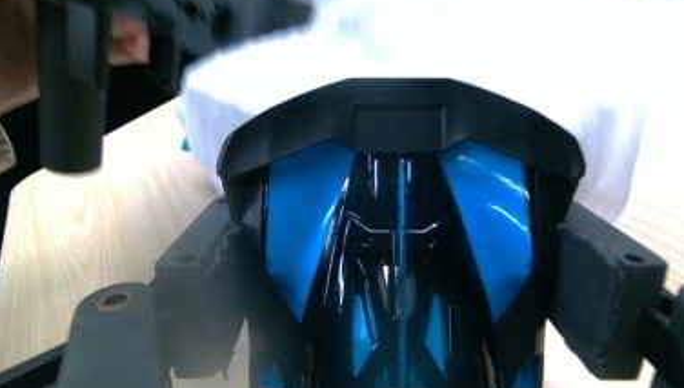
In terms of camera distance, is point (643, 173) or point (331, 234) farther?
point (643, 173)

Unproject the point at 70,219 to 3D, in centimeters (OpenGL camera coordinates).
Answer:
(-25.4, -2.4, -37.4)

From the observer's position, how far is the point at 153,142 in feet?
1.452

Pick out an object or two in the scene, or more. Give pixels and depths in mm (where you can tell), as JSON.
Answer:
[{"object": "wipe", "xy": [477, 48]}, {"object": "car", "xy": [395, 246], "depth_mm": 73}]

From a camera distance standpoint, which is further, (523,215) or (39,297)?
(39,297)

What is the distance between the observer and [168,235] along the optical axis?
0.308m

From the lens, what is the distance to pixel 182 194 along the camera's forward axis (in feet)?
1.134

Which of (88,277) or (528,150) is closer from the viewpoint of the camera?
(528,150)

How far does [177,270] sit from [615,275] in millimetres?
70

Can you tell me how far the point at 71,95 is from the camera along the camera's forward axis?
0.165 meters

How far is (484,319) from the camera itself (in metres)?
0.073

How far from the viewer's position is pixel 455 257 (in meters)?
0.074

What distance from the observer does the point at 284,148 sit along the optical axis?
2.80 inches

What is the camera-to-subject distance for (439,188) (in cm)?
7.3

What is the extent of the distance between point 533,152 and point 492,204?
12 millimetres

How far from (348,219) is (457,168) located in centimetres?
2.2

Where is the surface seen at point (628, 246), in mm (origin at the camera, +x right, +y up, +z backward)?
(49, -9, -66)
